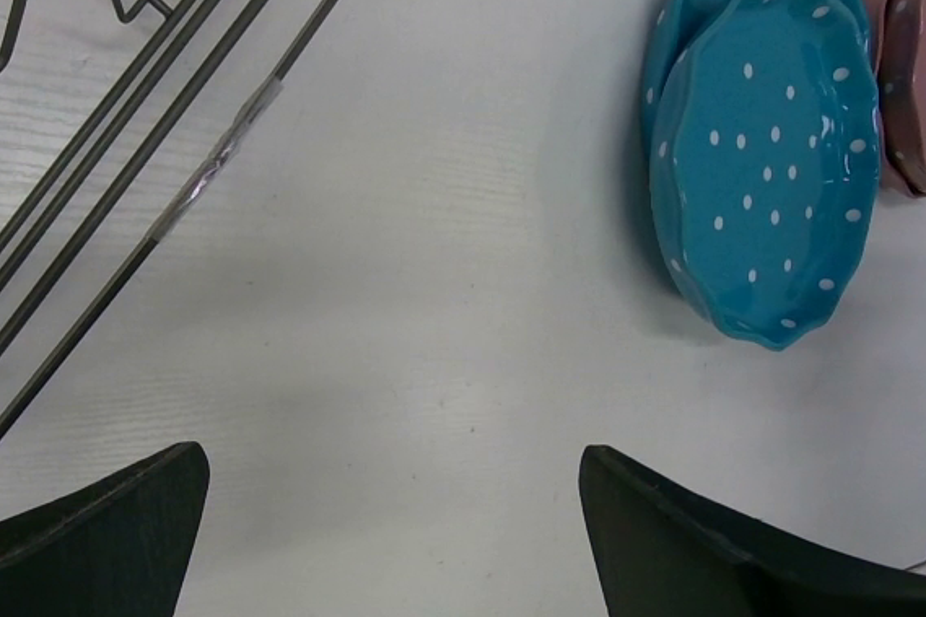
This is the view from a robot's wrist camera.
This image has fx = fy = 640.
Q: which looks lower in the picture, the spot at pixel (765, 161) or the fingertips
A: In the picture, the fingertips appear lower than the spot at pixel (765, 161).
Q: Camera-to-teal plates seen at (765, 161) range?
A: 35.3 centimeters from the camera.
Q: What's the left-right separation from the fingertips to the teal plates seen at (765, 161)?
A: Looks like 20.0 centimeters to the right.
